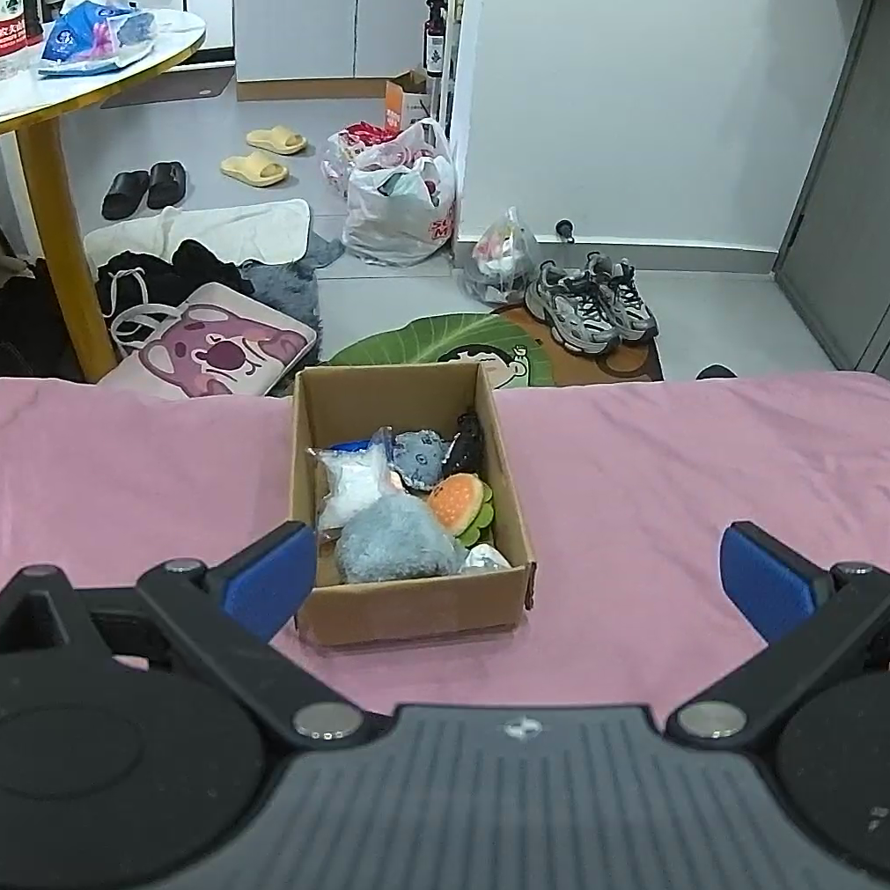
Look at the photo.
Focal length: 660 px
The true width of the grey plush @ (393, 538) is 72 mm.
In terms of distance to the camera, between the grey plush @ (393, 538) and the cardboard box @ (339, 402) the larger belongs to the cardboard box.
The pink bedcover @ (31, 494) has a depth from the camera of 463 mm.
